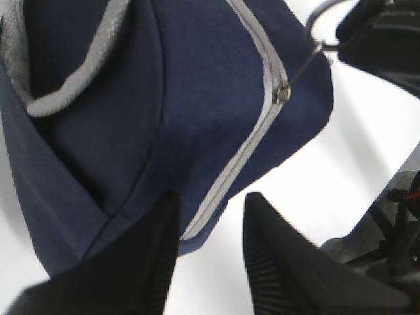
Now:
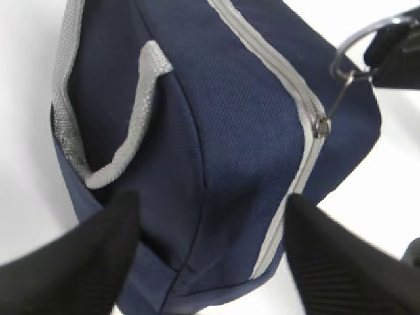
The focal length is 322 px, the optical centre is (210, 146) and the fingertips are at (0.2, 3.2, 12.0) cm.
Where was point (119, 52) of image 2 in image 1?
out of view
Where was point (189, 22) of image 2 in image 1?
out of view
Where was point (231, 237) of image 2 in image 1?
[174, 187]
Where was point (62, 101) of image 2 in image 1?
[15, 16]
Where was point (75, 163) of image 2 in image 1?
[17, 87]
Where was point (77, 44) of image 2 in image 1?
out of view
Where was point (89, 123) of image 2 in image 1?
[42, 50]
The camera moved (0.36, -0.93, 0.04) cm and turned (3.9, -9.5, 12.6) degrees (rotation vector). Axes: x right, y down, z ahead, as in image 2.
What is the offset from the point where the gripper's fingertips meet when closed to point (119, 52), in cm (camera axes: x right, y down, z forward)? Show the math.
Match in image 1: out of view, so can't triangulate
Estimated depth: about 18.0 cm
Right of the camera = (x - centre x) * depth / focal length = (119 - 210) * 18.0 / 322 = -5.1 cm
Down from the camera = (y - centre y) * depth / focal length = (52 - 146) * 18.0 / 322 = -5.3 cm
Offset = (right, down, depth) - fingertips = (-5.1, -5.3, 18.0) - (0.2, 3.2, 12.0) = (-5.3, -8.5, 6.0) cm
Between the fingers? no
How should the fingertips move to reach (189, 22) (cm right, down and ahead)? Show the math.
Match in image 1: out of view, so can't triangulate
Estimated depth: about 16.0 cm
Right of the camera = (x - centre x) * depth / focal length = (189 - 210) * 16.0 / 322 = -1.0 cm
Down from the camera = (y - centre y) * depth / focal length = (22 - 146) * 16.0 / 322 = -6.2 cm
Offset = (right, down, depth) - fingertips = (-1.0, -6.2, 16.0) - (0.2, 3.2, 12.0) = (-1.2, -9.4, 4.0) cm
Between the fingers? no
